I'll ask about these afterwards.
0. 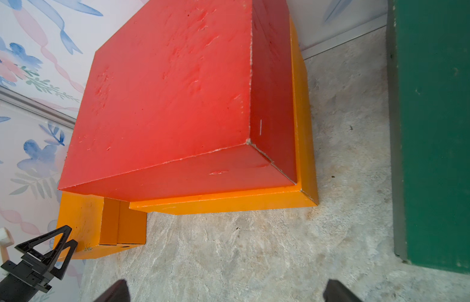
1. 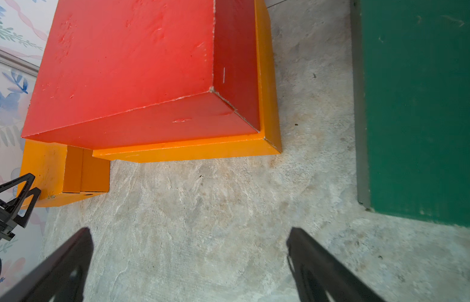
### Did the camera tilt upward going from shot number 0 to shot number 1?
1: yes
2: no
2: no

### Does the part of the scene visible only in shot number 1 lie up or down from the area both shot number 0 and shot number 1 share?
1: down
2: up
1: down

